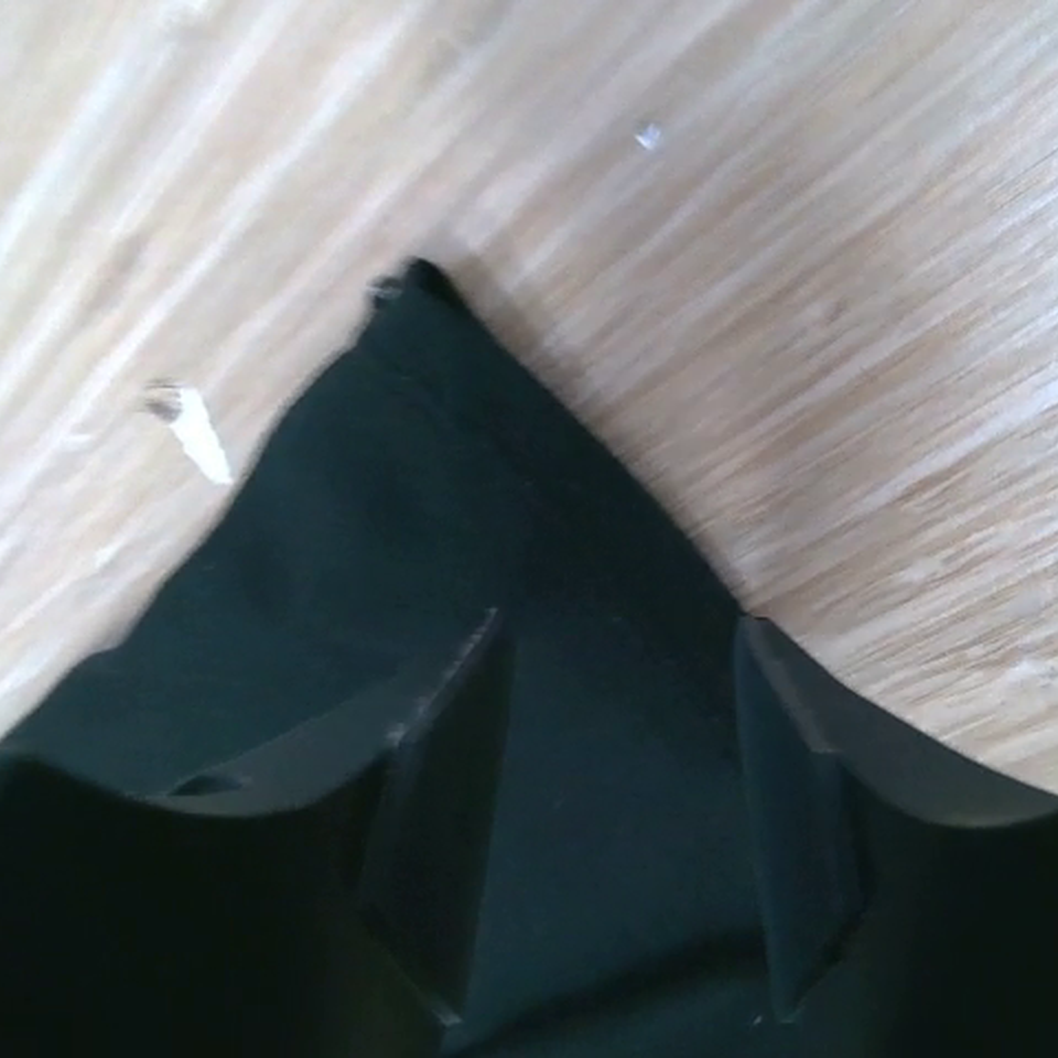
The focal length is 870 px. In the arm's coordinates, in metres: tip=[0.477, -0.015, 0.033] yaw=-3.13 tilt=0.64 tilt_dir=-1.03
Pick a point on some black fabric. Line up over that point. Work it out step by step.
Black fabric: pixel (426, 490)
Spot straight below the gripper: (642, 604)
Error right in the picture: about -0.043 m
Error up in the picture: about 0.018 m
Picture right, in the arm's axes = (cos(yaw), sin(yaw)) = (cos(-3.13), sin(-3.13)) = (-1.000, -0.012)
Picture up, in the arm's axes = (-sin(yaw), cos(yaw)) = (0.012, -1.000)
Move = error right * picture right + error up * picture up = -0.043 * (-1.000, -0.012) + 0.018 * (0.012, -1.000) = (0.043, -0.017) m
Target = tip + move = (0.477, -0.015) + (0.043, -0.017) = (0.520, -0.032) m
Distance to move = sqrt(0.043^2 + (-0.017)^2) = 0.046 m
Lined up to begin with (within 0.02 m)? 0.046 >= 0.02, so no
